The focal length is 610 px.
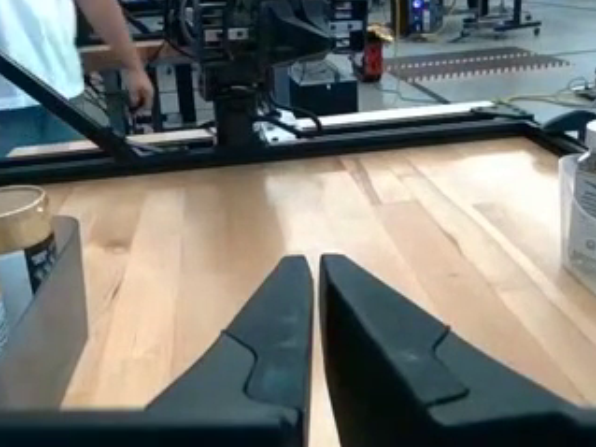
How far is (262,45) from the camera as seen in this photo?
22.06 inches

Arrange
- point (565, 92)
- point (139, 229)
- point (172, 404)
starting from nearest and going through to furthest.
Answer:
point (172, 404) → point (139, 229) → point (565, 92)

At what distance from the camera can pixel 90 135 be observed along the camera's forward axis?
0.73 meters

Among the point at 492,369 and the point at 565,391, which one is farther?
the point at 565,391

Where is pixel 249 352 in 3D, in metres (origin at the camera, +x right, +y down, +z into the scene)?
(-0.006, 0.015, 0.070)

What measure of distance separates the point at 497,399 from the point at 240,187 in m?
0.63

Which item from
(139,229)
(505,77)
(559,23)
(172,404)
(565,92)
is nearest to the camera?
(172,404)

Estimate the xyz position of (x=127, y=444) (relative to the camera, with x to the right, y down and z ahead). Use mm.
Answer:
(-10, 12, 34)

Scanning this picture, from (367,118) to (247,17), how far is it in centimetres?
37.1

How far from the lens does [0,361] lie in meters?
0.28

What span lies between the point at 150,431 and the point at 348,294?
0.186 feet

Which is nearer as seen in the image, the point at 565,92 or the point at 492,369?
the point at 492,369

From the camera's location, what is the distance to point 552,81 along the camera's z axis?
4393 mm

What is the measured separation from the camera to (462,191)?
2.126ft

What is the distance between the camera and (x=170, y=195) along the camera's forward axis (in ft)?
2.23

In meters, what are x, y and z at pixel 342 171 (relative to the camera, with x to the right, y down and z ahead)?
(0.051, -0.063, 0.722)

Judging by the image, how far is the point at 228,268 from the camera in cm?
51.5

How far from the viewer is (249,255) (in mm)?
535

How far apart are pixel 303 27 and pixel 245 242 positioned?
7.95 inches

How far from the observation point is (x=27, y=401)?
0.31 m

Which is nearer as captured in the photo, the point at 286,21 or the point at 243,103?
the point at 286,21

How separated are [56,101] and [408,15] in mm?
5106

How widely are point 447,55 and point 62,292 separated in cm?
535.7
